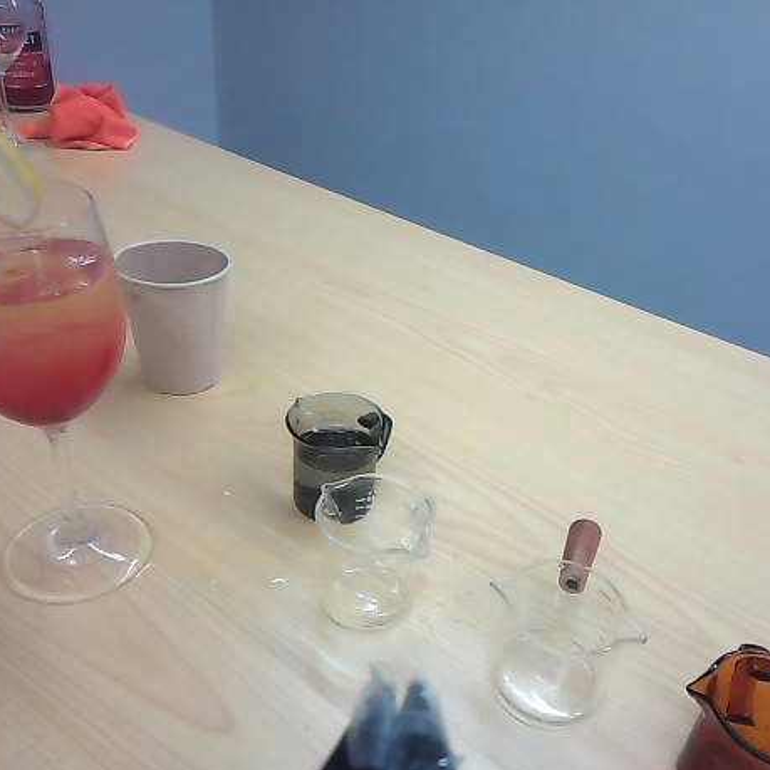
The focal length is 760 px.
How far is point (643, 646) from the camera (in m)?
0.426
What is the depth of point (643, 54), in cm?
136.9
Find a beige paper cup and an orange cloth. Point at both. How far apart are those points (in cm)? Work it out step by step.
Beige paper cup: at (166, 294), depth ~ 50.5 cm
Orange cloth: at (88, 116), depth ~ 95.4 cm
Offset in the image plane ~ 39.6 cm
Depth offset = 95.4 - 50.5 = 44.9 cm
Distance = sqrt(offset in the image plane**2 + depth offset**2) = sqrt(39.6**2 + 44.9**2) = 59.9 cm
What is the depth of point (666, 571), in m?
0.478
